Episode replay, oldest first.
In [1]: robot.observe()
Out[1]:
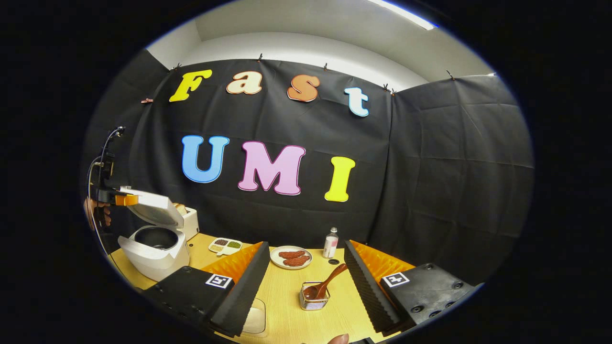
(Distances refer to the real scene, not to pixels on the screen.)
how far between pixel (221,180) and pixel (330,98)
94.1cm
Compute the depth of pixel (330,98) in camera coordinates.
95.3cm
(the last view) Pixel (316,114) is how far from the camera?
92.1cm
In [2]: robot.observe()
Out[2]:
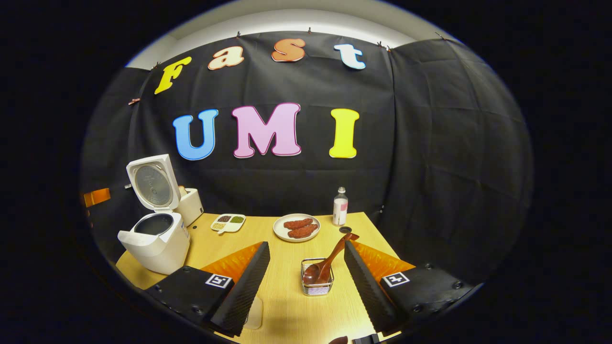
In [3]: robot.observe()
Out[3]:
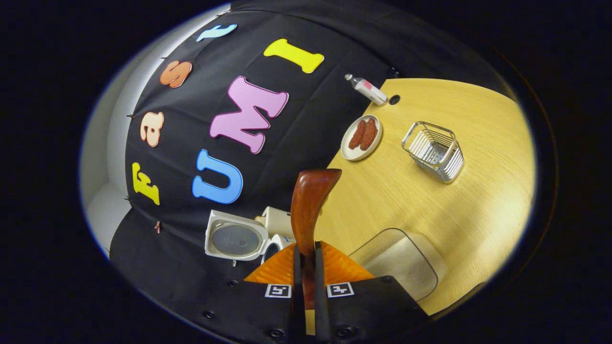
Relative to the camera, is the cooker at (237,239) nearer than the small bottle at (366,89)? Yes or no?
No
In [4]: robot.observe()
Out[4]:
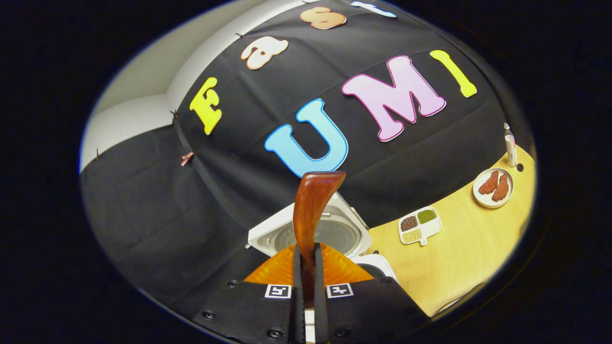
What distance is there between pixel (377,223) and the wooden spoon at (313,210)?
71.1cm
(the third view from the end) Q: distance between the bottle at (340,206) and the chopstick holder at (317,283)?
39.2cm
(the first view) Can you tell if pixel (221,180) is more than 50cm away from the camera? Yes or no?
Yes
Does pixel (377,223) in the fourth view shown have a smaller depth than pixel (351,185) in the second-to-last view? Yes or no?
No
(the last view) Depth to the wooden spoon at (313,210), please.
10.5cm
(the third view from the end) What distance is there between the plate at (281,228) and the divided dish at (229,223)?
26.5cm
